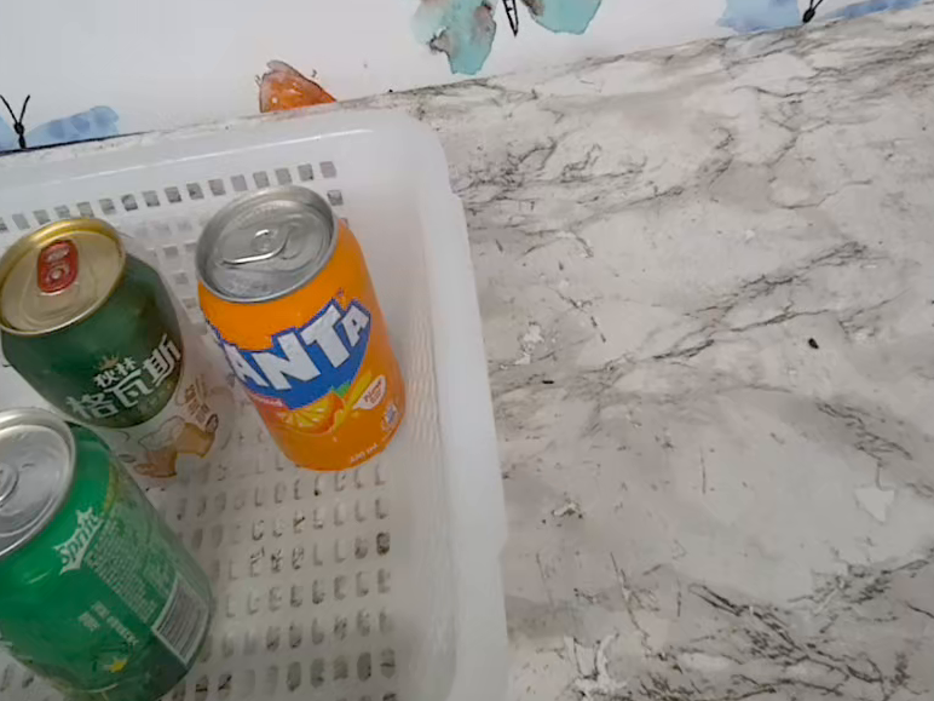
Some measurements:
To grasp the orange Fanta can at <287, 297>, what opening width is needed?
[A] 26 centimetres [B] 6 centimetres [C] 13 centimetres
[B] 6 centimetres
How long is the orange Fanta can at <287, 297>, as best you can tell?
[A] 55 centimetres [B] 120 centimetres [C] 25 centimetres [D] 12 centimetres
[D] 12 centimetres
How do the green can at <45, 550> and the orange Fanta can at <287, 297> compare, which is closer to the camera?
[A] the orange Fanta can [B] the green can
[B] the green can
